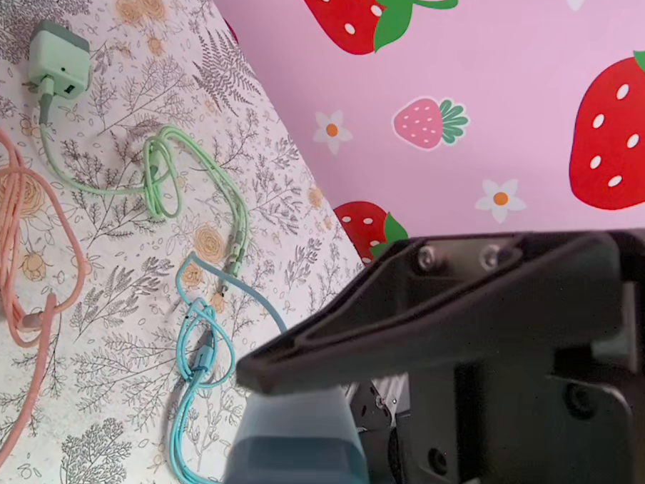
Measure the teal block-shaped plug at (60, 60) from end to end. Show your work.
Real size ≈ 5.0 cm
Opposite edges: (51, 92), (69, 31)
Size in the image = √((69 − 51)² + (92 − 31)²) = 64 px
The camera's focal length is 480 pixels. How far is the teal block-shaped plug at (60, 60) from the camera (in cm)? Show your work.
Distance from the camera = focal length × real size ÷ size in the image = 480 × 5.0 ÷ 64 = 37.5 cm
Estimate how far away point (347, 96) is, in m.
0.680
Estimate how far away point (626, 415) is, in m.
0.106
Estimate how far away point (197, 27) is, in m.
0.581
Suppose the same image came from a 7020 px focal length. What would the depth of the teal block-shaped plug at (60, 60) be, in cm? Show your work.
Distance from the camera = focal length × real size ÷ size in the image = 7020 × 5.0 ÷ 64 = 548.4 cm
